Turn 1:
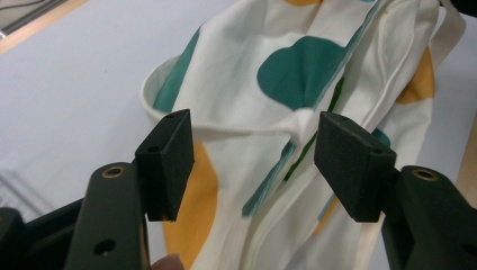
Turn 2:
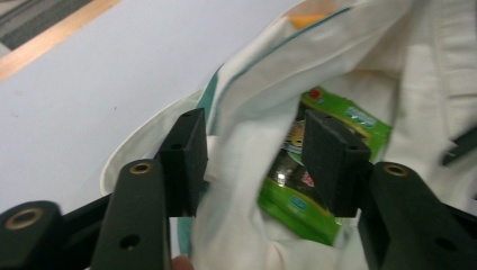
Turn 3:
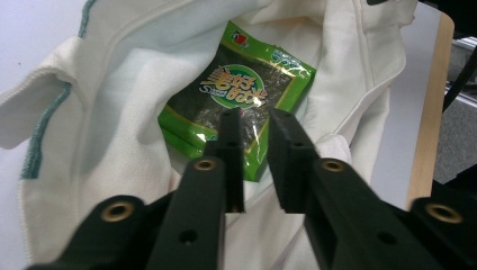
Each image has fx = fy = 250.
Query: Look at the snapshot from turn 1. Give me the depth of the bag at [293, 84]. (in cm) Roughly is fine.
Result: about 23 cm
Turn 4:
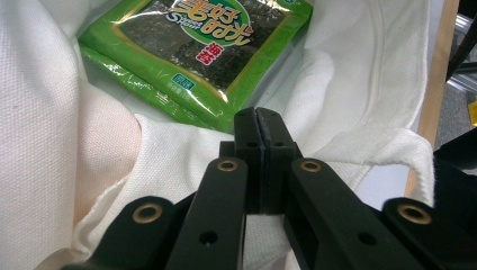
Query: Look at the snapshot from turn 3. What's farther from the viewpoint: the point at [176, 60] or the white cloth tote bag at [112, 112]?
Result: the point at [176, 60]
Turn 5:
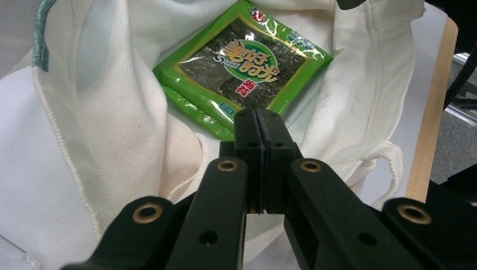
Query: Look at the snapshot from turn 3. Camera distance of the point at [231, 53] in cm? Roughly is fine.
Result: about 24 cm
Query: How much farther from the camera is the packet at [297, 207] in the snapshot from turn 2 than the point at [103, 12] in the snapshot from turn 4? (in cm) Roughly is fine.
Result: 4 cm
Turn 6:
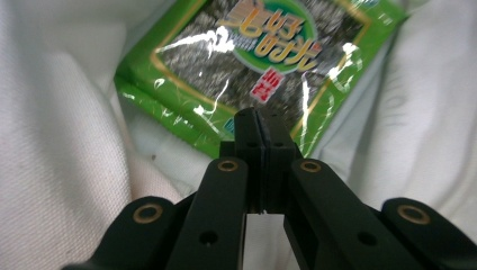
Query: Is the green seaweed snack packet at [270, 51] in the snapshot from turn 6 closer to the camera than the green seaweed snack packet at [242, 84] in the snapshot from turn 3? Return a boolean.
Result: true
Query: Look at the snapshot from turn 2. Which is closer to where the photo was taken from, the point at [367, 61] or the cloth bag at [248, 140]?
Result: the cloth bag at [248, 140]
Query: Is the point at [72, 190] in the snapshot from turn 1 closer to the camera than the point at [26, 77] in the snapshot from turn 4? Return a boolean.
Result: false
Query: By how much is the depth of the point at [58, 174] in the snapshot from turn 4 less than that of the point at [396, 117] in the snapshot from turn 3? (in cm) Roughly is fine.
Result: 16 cm
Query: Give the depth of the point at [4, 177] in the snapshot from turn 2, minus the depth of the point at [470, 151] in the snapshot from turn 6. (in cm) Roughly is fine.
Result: 10 cm
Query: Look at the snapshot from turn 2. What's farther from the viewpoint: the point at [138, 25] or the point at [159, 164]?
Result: the point at [138, 25]
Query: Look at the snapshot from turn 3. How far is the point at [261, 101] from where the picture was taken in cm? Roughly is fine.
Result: about 22 cm
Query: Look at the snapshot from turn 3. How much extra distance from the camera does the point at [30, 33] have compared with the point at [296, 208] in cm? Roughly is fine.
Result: about 17 cm
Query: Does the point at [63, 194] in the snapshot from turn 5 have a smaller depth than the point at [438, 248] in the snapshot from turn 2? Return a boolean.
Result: false
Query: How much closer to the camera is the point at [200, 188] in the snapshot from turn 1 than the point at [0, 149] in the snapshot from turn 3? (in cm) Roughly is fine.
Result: 3 cm
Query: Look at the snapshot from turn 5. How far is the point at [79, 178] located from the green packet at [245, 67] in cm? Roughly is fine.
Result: about 16 cm
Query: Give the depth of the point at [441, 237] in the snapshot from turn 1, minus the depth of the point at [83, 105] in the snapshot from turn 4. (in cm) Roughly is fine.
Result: -5 cm
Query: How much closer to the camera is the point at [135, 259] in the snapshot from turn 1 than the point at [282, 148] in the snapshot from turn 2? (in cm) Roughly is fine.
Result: 18 cm
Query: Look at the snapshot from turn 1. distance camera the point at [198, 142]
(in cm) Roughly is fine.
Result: about 18 cm
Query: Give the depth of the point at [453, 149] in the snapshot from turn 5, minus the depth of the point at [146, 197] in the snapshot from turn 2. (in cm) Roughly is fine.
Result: 99 cm
